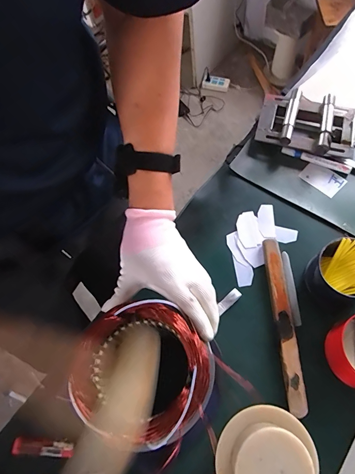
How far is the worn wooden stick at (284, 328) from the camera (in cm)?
50.5
